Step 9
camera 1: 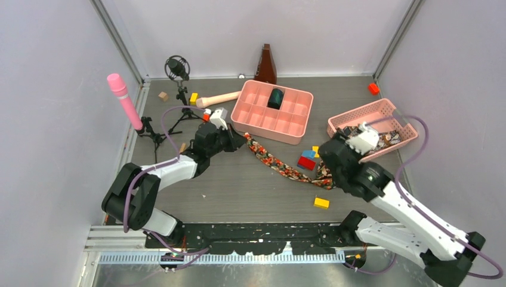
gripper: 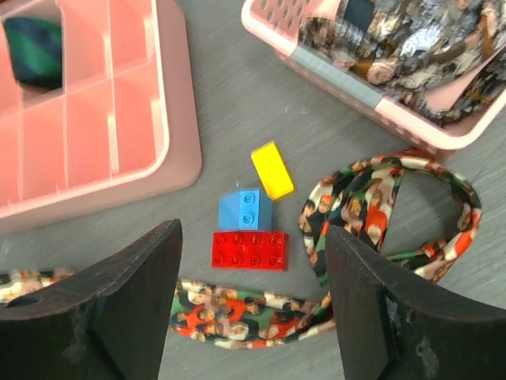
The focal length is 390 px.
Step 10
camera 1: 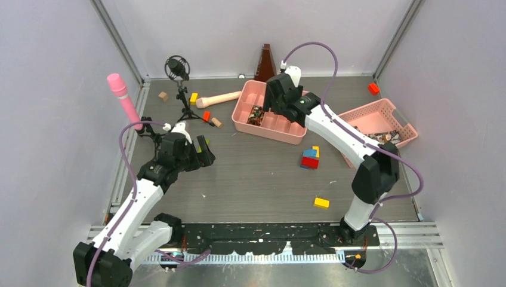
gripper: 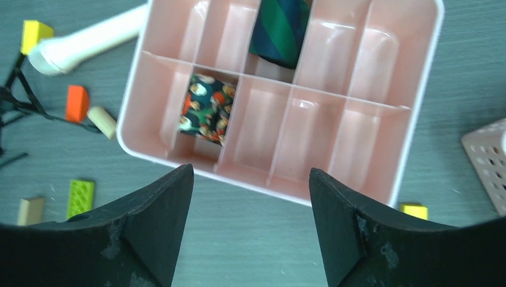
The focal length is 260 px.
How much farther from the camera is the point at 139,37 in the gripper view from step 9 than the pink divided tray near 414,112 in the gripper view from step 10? 21 cm
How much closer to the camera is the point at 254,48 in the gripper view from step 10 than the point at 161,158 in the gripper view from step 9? 6 cm
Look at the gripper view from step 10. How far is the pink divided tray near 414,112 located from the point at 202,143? About 26 cm
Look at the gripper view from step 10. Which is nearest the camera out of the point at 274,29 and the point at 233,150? The point at 274,29
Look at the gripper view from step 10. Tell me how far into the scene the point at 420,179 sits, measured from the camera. About 32 cm
